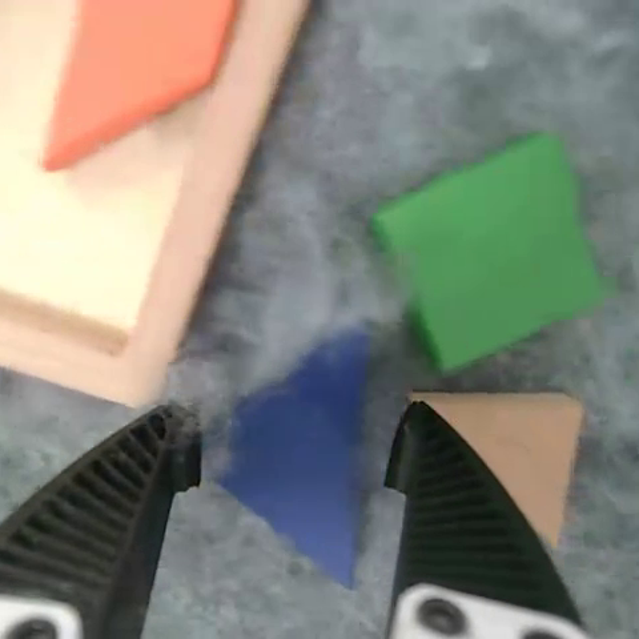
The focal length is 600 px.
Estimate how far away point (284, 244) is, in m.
0.122
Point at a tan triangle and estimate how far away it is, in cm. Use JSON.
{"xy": [518, 447], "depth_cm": 12.5}
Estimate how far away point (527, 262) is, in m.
0.114
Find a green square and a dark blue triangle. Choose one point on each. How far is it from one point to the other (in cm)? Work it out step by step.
Green square: pixel (490, 246), depth ≈ 11.3 cm
Dark blue triangle: pixel (305, 453), depth ≈ 13.1 cm
Difference in the image plane ≈ 5.4 cm
Depth difference = 13.1 - 11.3 = 1.8 cm
Total distance = √(difference in the image plane² + depth difference²) = √(5.4² + 1.8²) = 5.7 cm
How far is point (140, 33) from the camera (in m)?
0.104
